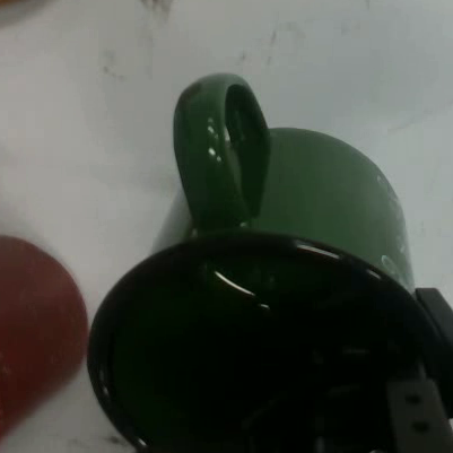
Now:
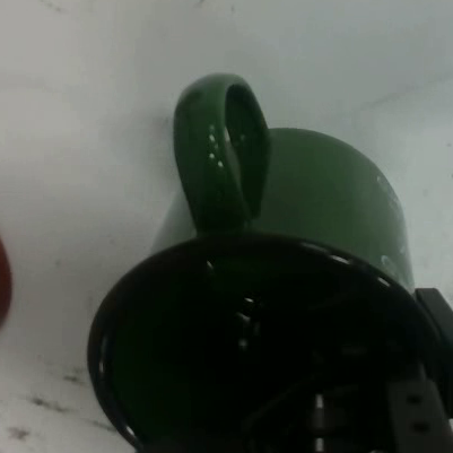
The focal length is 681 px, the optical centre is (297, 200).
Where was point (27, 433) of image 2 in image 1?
out of view
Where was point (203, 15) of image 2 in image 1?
[244, 68]
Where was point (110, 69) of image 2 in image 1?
[167, 123]
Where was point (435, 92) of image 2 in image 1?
[451, 111]
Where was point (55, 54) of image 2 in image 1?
[120, 116]
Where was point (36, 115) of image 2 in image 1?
[105, 171]
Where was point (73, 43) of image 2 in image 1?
[135, 105]
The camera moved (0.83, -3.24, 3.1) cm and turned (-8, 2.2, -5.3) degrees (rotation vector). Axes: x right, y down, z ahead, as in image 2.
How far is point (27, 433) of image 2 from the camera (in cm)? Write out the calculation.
Match in image 1: out of view, so can't triangulate
Depth by eye ≈ 33.2 cm
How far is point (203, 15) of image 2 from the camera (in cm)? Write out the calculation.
Match in image 1: (244, 68)
Lens distortion: small
Without the rotation = (244, 68) rotated by (8, -2.2, 5.3) degrees = (233, -40)
Shift in y = -40 - 15 = -55 px
Pixels from centre = -40 - 200 = -240 px
Depth = (focal length · move down - pixels from centre · move ahead) / shift = (681 · (-3.24) - (-240) · 3.1) / (-55) = (-2206.44 - (-744)) / (-55) = -1462.44 / (-55) = 26.6 cm
